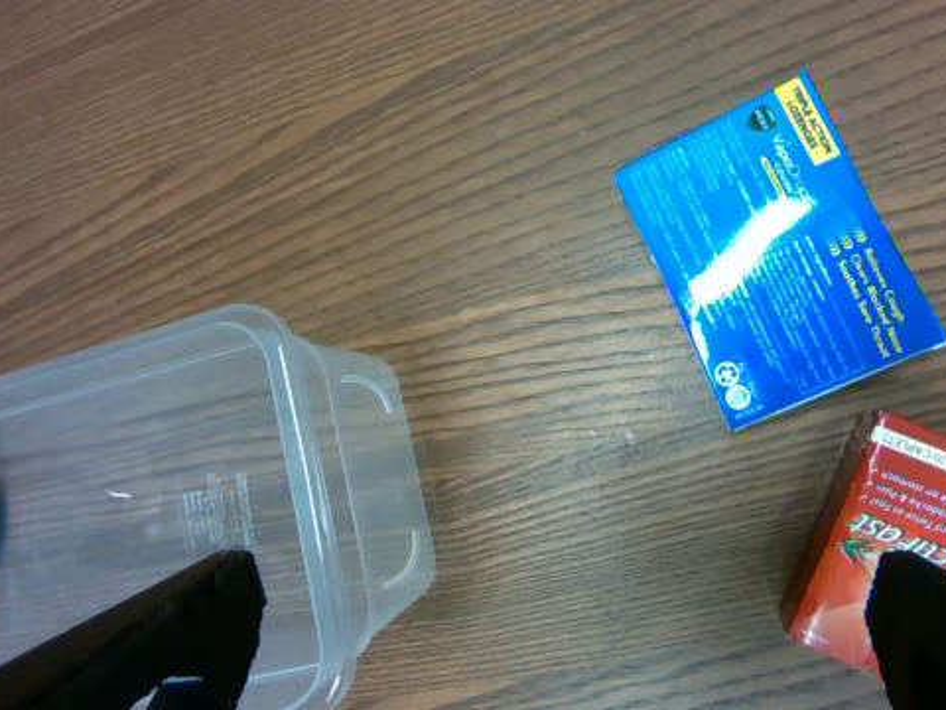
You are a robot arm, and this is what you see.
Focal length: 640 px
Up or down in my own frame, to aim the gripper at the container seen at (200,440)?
down

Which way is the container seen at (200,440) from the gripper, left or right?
left

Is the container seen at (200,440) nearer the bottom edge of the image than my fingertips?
no

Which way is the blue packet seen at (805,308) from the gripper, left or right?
right

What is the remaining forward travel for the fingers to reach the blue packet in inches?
5.8

